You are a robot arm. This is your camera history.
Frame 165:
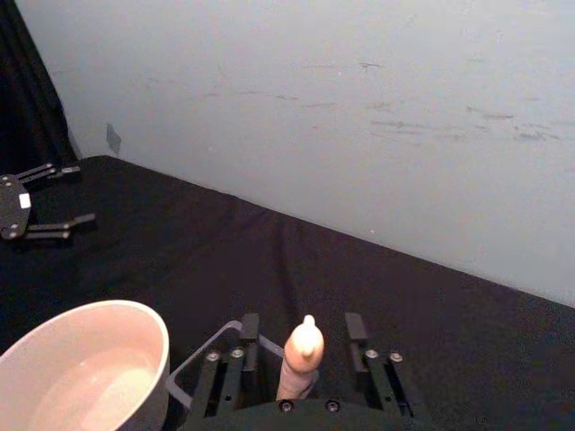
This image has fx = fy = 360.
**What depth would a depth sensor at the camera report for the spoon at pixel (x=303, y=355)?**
Around 14.3 cm.

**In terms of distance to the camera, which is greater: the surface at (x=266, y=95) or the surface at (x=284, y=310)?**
The surface at (x=266, y=95).

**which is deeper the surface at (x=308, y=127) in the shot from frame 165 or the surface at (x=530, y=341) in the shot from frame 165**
The surface at (x=308, y=127) in the shot from frame 165.

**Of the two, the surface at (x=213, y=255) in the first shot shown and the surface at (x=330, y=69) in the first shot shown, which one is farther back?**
The surface at (x=213, y=255) in the first shot shown.

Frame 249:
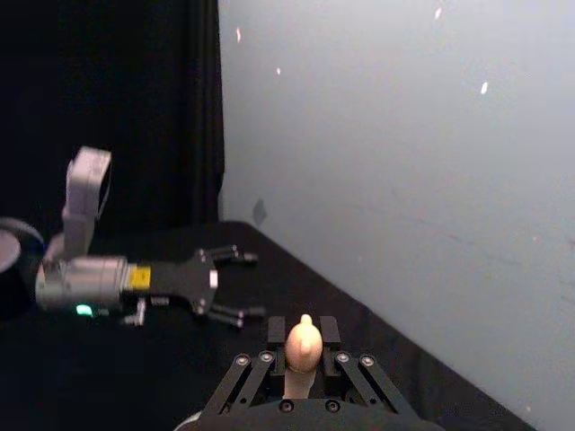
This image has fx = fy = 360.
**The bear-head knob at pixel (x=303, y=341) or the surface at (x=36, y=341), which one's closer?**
The bear-head knob at pixel (x=303, y=341).

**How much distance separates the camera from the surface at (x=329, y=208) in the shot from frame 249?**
Around 65.0 cm.

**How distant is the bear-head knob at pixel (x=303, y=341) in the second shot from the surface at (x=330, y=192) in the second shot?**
Around 51.2 cm.

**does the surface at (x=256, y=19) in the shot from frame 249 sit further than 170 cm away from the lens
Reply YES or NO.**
NO.

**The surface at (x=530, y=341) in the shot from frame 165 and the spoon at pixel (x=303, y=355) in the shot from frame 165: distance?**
Around 28.5 cm.

